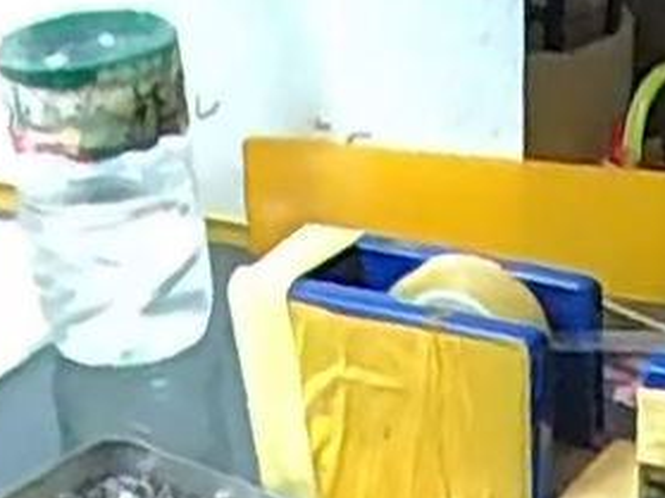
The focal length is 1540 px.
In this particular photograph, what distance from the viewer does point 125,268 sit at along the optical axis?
57.2 cm

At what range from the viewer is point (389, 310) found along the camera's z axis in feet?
1.334

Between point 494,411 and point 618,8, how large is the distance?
0.317 metres

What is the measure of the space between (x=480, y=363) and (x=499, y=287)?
0.85 inches

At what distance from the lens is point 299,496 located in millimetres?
439

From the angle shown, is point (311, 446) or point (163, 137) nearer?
point (311, 446)

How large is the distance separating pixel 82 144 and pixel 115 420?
4.50 inches

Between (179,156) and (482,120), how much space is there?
12.0cm

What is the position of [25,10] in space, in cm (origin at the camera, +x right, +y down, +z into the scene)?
(-13.5, -10.4, 69.8)

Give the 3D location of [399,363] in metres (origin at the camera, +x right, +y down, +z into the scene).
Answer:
(0.018, 0.030, 0.406)

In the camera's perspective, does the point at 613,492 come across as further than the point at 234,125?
No

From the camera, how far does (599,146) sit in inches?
25.67

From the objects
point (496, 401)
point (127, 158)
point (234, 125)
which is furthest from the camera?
point (234, 125)

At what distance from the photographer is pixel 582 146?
660 millimetres

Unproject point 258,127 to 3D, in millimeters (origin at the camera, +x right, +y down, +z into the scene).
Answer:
(-31, -51, 663)

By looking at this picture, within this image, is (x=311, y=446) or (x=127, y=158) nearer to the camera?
(x=311, y=446)

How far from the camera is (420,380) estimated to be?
40.4 centimetres

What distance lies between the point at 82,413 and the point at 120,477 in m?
0.116

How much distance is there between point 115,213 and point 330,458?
0.162 meters

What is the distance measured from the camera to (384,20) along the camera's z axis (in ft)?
1.969

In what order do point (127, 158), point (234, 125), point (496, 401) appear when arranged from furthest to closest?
point (234, 125) → point (127, 158) → point (496, 401)

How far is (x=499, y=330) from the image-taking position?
1.273ft

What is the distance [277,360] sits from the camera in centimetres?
42.8
